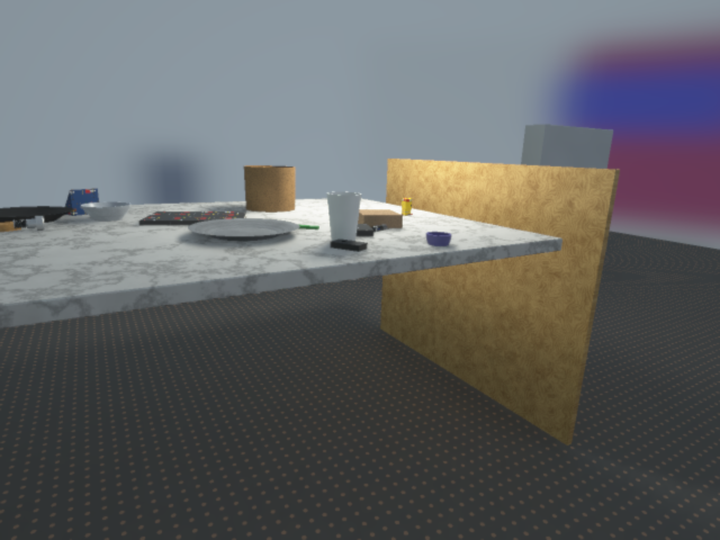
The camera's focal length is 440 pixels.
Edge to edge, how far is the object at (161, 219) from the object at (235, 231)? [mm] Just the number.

9

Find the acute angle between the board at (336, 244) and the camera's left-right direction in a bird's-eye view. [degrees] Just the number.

28

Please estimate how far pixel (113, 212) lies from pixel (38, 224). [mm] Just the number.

165

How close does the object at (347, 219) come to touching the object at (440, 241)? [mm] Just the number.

145

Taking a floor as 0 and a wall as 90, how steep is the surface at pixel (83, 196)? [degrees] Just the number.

90

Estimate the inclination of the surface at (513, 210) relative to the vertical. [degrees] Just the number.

0

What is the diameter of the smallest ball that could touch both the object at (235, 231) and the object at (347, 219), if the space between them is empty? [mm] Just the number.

73

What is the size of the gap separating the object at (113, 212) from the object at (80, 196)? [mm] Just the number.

65

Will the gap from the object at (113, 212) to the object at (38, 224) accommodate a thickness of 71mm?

Yes.

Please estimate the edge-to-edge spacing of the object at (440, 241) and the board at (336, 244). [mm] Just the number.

136

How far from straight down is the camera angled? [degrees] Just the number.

75

